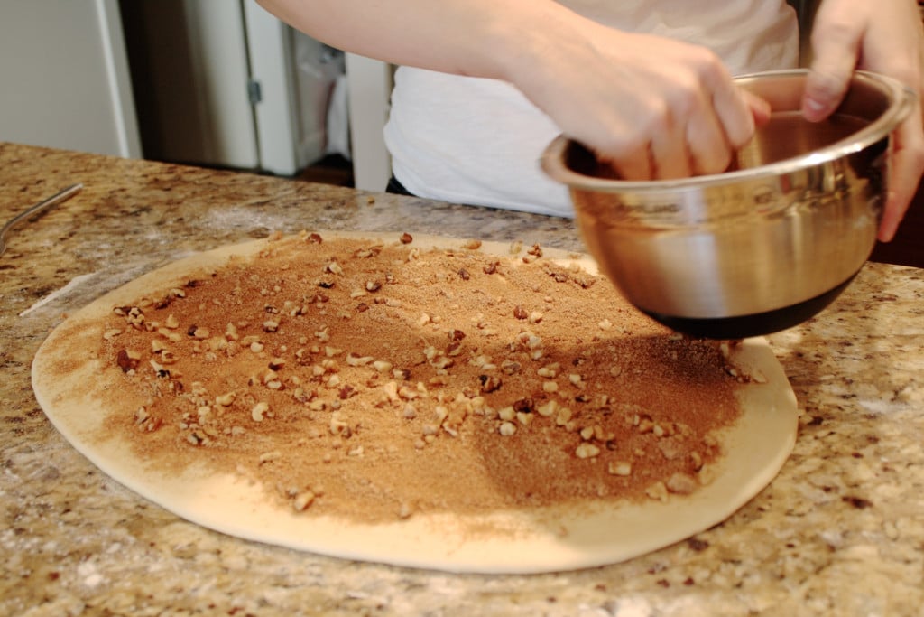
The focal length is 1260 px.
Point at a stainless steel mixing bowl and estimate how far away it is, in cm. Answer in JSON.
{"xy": [746, 215], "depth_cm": 65.0}
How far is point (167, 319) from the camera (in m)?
0.943
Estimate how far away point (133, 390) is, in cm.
84.6
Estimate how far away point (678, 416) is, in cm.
78.0
